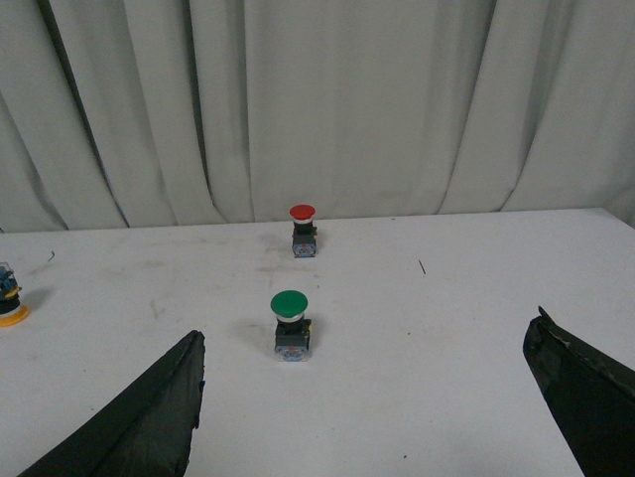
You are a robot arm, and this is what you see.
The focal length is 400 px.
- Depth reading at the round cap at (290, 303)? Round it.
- Relative to the camera, the round cap at (290, 303) sits at a depth of 16 inches.
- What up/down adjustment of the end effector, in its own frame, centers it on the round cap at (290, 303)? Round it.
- The TCP, moving up or down in the tool frame to center on the round cap at (290, 303), needs to go 7 inches down.
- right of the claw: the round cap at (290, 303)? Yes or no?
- no
